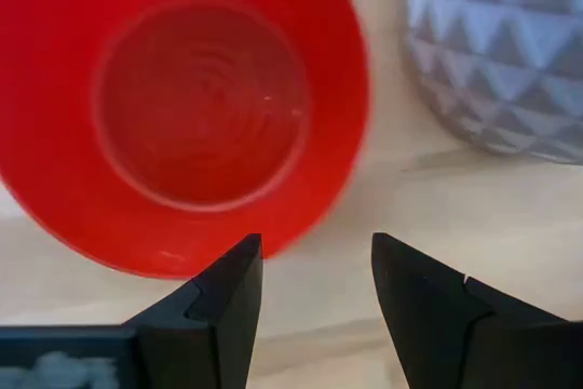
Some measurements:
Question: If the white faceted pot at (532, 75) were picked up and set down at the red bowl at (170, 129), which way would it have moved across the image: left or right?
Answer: left

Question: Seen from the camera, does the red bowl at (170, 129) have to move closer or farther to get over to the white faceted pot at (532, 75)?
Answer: closer

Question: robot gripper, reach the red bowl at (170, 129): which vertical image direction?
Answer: up

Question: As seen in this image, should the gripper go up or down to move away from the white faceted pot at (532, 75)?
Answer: down

